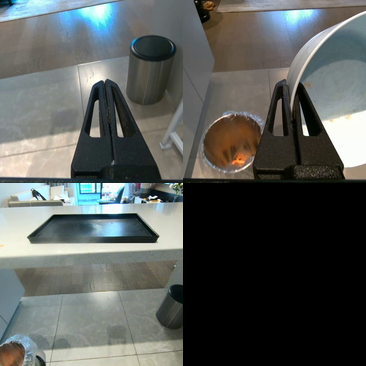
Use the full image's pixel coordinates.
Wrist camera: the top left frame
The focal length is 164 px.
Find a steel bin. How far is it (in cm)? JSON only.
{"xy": [149, 70], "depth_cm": 73.3}
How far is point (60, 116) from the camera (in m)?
0.918
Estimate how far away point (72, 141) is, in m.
0.809
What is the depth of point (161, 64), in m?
0.706
